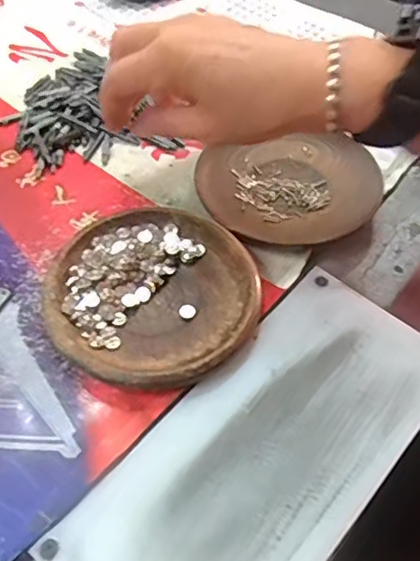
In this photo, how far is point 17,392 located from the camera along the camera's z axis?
30.0 cm

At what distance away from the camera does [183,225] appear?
35.0cm

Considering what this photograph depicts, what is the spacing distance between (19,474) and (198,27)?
0.765 ft

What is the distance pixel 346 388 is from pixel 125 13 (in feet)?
1.276

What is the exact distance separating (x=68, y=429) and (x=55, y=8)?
40.0 cm

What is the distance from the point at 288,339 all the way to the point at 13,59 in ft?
1.082

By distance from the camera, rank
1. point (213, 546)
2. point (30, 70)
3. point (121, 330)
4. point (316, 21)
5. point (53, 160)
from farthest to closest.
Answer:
point (316, 21), point (30, 70), point (53, 160), point (121, 330), point (213, 546)

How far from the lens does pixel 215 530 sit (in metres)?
0.252

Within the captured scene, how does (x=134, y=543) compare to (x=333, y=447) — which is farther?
(x=333, y=447)

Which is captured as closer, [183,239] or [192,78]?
[192,78]

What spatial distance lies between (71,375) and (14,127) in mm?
205

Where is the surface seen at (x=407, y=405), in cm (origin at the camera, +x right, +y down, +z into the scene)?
(9.7, 6.1, 28.9)

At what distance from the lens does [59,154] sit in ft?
1.319

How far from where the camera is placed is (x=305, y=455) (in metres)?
0.273

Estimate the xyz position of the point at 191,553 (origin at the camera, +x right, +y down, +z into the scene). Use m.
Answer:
(-0.007, 0.110, 0.246)

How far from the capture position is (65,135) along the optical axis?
411 millimetres

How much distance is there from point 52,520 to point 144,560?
0.044 meters

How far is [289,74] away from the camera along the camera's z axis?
0.289 m

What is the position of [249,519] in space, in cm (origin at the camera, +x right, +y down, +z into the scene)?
(1.7, 10.1, 25.6)

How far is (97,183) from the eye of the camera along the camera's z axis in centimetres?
39.0

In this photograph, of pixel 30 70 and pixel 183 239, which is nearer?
pixel 183 239

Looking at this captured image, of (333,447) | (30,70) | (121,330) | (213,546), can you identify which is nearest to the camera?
(213,546)

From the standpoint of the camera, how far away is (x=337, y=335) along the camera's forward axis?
1.028ft
